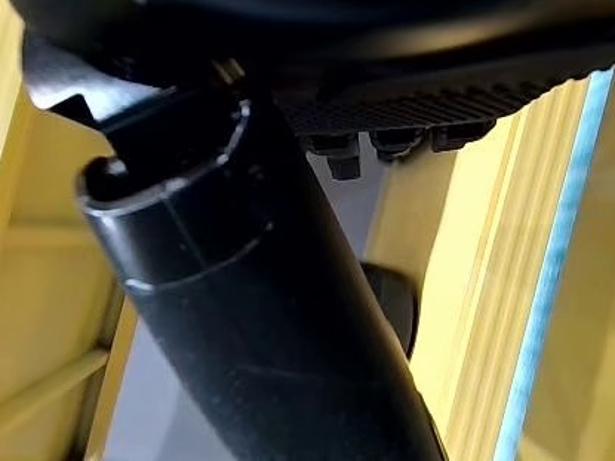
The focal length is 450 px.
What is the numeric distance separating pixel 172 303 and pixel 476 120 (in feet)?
0.229

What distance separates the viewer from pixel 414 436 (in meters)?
0.068

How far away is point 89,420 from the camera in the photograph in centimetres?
78.7

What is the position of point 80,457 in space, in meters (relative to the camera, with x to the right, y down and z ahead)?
(-0.384, 0.387, 0.784)

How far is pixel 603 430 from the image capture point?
611 mm

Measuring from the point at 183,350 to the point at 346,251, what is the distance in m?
0.026

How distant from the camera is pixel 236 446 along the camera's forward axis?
0.217 ft

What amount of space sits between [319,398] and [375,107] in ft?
0.162

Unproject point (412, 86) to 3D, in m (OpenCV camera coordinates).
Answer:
(0.017, -0.023, 0.070)

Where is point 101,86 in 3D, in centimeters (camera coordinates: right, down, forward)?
(-2.5, -1.8, 5.9)

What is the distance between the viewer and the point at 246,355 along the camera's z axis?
0.193ft

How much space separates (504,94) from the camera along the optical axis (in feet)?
0.245

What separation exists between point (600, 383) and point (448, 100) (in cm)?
74.4

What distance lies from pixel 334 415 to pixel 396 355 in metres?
0.014

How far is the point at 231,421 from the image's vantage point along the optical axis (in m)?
0.063

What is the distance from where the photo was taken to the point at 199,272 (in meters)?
0.055

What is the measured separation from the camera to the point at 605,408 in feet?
2.025

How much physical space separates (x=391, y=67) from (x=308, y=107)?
18mm
